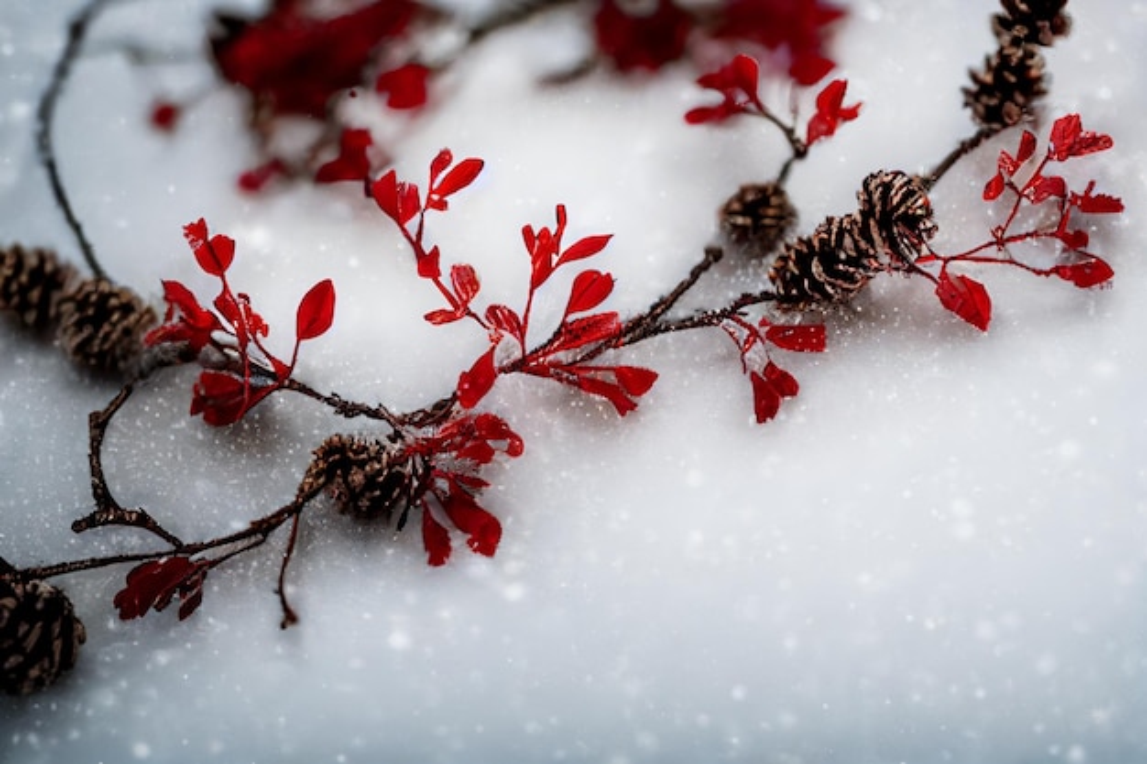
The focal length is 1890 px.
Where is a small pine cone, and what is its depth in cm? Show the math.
Pixel: (371, 477)
Opposite edges: (314, 458), (424, 491)
Span in pixels = sqrt((424 - 314)**2 + (491 - 458)**2) = 115 px
Real span ~ 2.9 cm
Distance = focal length * real span / span in pixels = 1890 * 2.9 / 115 = 47.7 cm
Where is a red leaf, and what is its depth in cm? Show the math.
Pixel: (156, 587)
Opposite edges: (116, 607), (204, 563)
Span in pixels = sqrt((204 - 116)**2 + (607 - 563)**2) = 98 px
Real span ~ 2.5 cm
Distance = focal length * real span / span in pixels = 1890 * 2.5 / 98 = 48.2 cm
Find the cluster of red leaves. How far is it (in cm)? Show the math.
Pixel: (506, 317)
Opposite edges: (385, 174), (634, 405)
Span in pixels = sqrt((634 - 385)**2 + (405 - 174)**2) = 340 px
Real span ~ 8.8 cm
Distance = focal length * real span / span in pixels = 1890 * 8.8 / 340 = 48.9 cm
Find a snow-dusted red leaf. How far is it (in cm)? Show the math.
Pixel: (585, 330)
Opposite edges: (546, 347), (618, 319)
Span in pixels = sqrt((618 - 546)**2 + (347 - 319)**2) = 77 px
Real span ~ 2.0 cm
Distance = focal length * real span / span in pixels = 1890 * 2.0 / 77 = 49.1 cm
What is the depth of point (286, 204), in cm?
51.9
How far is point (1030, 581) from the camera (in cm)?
48.7
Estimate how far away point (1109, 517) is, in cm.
49.0
